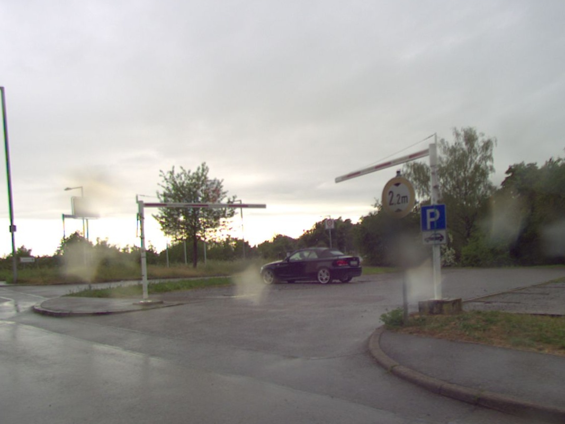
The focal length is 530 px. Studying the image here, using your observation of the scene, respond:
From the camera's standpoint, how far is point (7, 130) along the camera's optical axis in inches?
925

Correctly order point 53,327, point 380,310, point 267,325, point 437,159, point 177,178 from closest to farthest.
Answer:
point 267,325
point 380,310
point 53,327
point 177,178
point 437,159

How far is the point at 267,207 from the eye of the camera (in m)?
13.6

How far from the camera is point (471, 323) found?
7094 mm

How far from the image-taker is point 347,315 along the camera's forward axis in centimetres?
901

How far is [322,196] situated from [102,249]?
57.3 metres

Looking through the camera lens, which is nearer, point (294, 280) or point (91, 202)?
point (91, 202)

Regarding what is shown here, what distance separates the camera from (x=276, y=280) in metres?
21.1

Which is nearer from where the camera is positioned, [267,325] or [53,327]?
[267,325]

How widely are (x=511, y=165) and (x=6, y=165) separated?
33.7 metres

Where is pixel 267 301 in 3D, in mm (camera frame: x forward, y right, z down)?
(12645, -350, 2098)

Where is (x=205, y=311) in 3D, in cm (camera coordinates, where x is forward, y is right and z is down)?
(1108, -161, 204)

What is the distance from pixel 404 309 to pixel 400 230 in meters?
36.6

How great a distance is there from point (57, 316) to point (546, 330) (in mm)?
9797

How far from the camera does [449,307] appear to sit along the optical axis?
7.59 metres

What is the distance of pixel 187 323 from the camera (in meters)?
9.65

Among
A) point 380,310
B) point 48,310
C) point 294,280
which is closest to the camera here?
point 380,310

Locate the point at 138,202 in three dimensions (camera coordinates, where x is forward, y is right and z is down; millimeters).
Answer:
(12572, -3350, -206)

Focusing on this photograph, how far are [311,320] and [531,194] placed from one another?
30640 millimetres

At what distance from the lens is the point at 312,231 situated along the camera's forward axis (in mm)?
75515

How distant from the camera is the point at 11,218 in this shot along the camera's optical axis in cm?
2314

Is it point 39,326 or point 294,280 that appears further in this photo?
point 294,280

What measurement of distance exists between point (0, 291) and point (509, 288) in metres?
17.8
